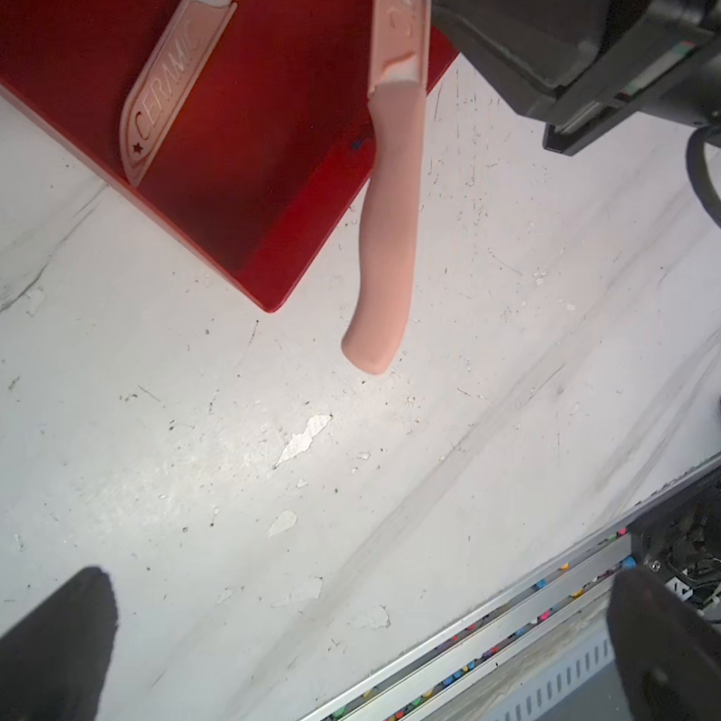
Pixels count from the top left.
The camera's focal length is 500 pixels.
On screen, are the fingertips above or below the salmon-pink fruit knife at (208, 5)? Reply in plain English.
The fingertips appear below the salmon-pink fruit knife at (208, 5) in the picture.
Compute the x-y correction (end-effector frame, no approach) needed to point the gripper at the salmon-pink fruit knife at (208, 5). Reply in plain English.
2.8 inches to the left and 4.0 inches up to line up with the salmon-pink fruit knife at (208, 5).
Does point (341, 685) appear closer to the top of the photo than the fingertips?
No.
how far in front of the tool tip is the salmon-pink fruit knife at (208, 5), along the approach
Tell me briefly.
About 7.5 inches along the axis.
